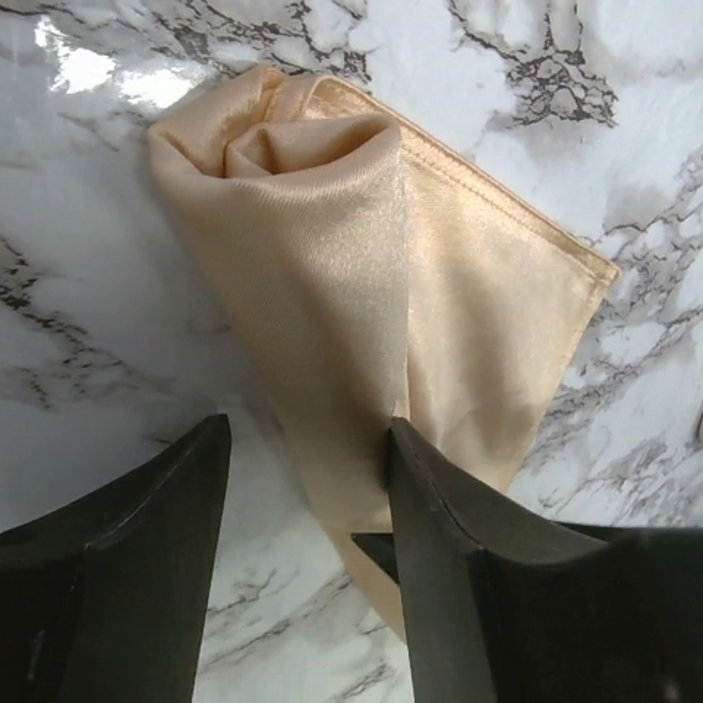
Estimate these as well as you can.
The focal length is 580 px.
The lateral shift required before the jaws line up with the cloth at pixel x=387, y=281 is 2.0 centimetres to the right.
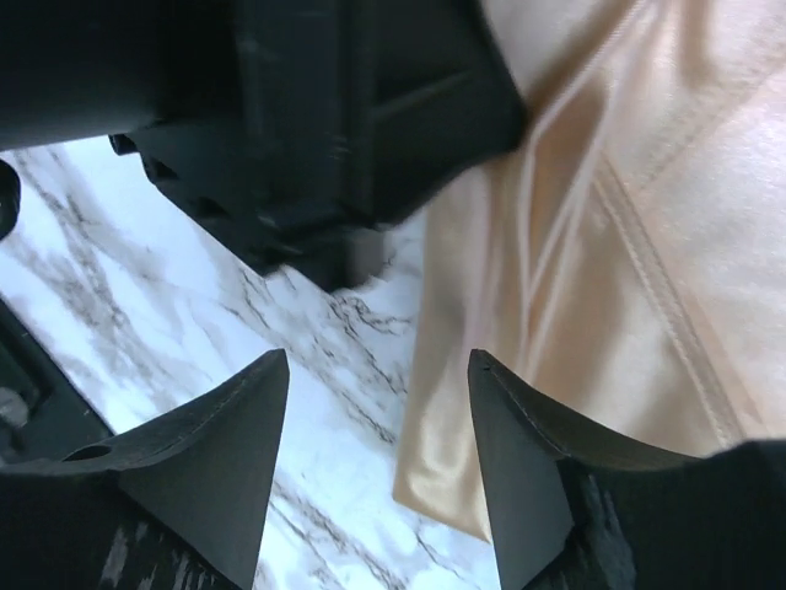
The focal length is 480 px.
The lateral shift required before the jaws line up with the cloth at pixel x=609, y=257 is 7.5 centimetres to the right.
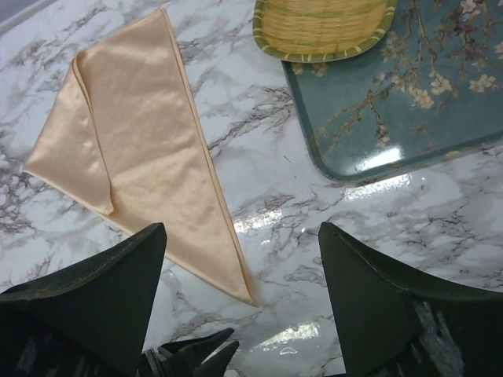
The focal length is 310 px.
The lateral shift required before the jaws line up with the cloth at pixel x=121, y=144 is 19.9 centimetres to the left.
